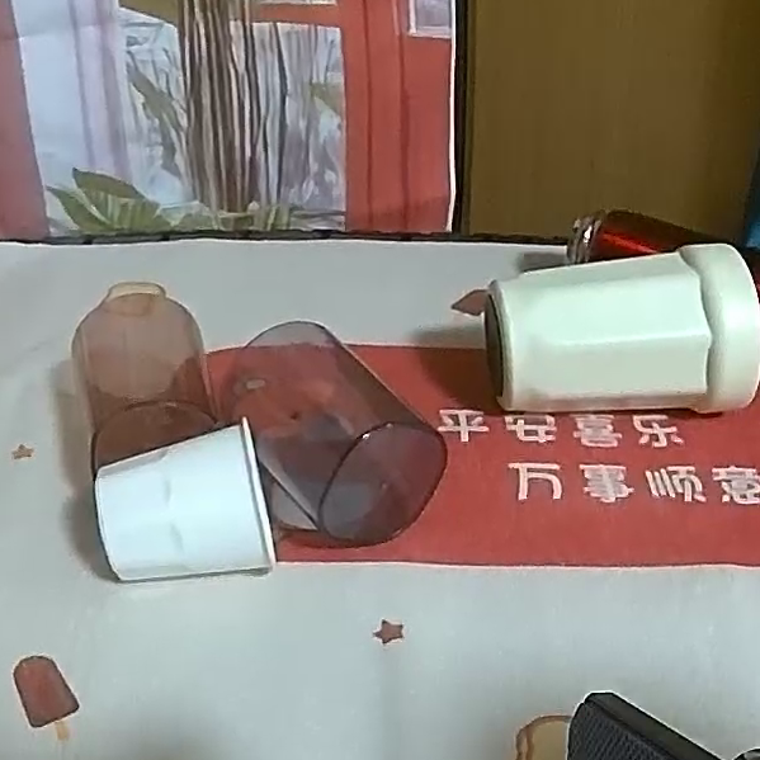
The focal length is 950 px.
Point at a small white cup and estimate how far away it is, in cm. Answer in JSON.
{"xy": [180, 501], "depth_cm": 37.5}
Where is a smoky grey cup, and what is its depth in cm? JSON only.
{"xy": [345, 448], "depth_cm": 38.4}
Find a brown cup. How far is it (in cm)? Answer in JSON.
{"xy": [142, 366], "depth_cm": 43.2}
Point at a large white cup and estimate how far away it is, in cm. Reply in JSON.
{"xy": [624, 327], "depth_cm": 43.9}
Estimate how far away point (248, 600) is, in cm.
39.7
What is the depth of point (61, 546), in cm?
42.8
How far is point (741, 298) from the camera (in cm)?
42.4
